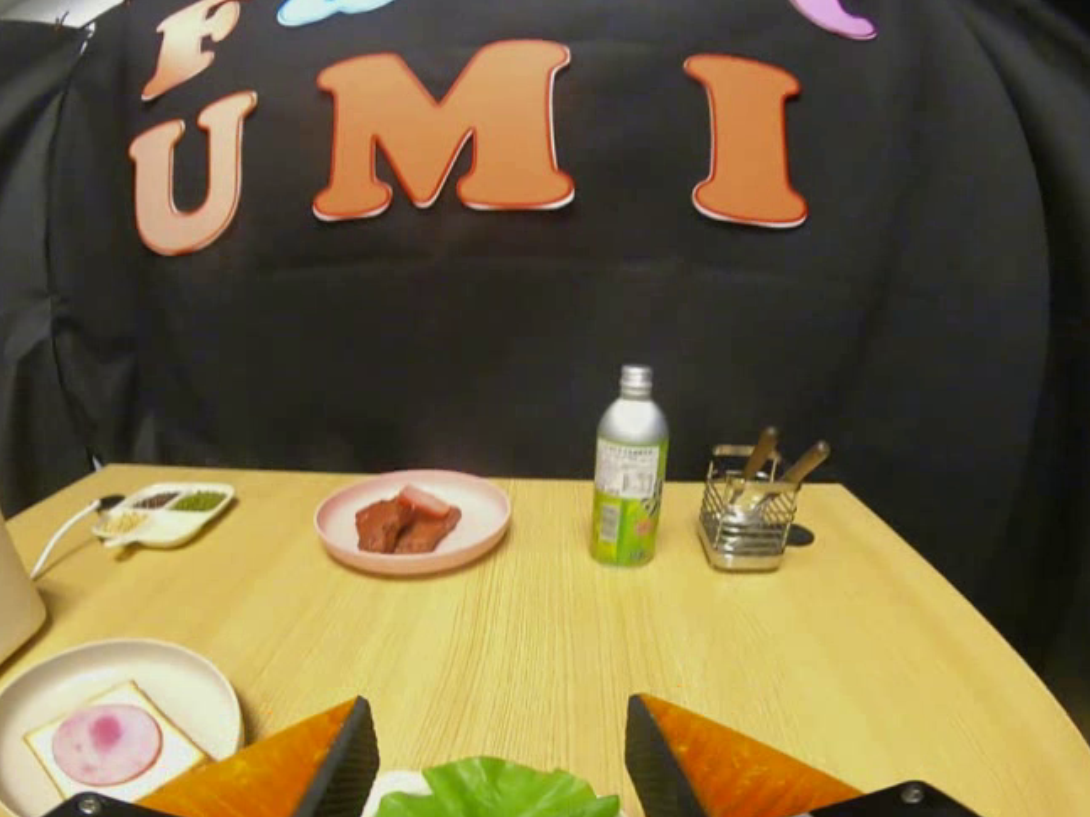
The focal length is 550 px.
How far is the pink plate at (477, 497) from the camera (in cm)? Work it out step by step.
Physical size ≈ 20.0 cm
Edge pixels: (315, 523), (507, 523)
Size in pixels = 507 - 315 = 192 px
Distance from the camera = focal length * physical size / size in pixels = 550 * 20.0 / 192 = 57.3 cm
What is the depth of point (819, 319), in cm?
62.2
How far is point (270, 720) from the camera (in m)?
0.29
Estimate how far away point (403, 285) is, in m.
0.71
